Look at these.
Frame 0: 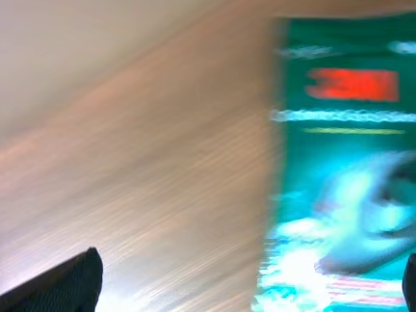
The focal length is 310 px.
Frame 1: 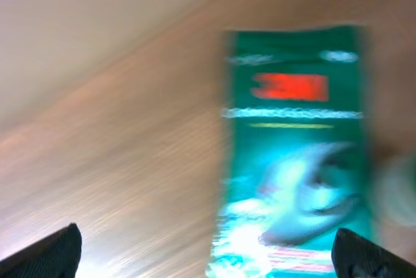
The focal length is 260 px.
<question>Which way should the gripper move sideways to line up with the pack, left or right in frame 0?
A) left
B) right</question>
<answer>B</answer>
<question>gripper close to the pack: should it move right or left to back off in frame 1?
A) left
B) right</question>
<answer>A</answer>
